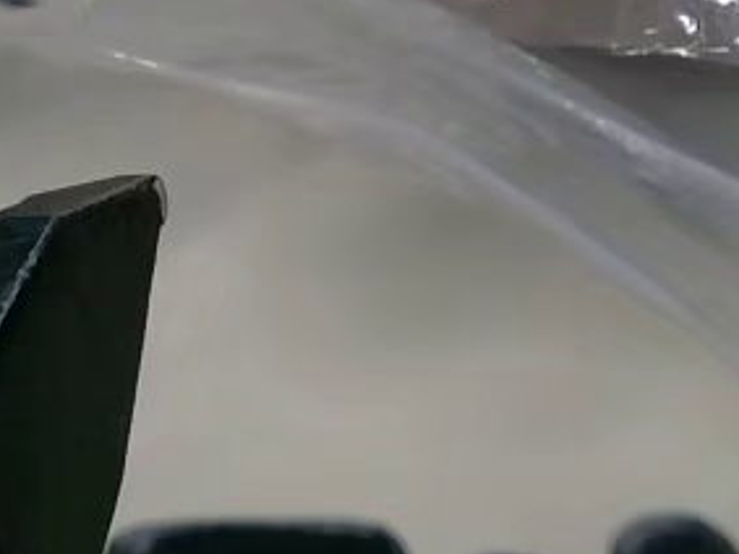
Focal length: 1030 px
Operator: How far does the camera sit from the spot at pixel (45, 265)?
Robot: 2.9 inches
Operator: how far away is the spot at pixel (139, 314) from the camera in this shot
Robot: 3.8 inches
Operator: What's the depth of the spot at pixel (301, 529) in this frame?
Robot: 2.3 inches
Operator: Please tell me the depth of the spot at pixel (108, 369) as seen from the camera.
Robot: 3.3 inches
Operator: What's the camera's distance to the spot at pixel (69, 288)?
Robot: 3.0 inches
